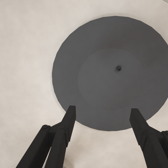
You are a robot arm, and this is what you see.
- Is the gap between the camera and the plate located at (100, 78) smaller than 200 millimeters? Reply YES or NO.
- NO
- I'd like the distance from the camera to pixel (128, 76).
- 232 millimeters
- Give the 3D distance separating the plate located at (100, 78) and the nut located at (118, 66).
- 45 millimeters
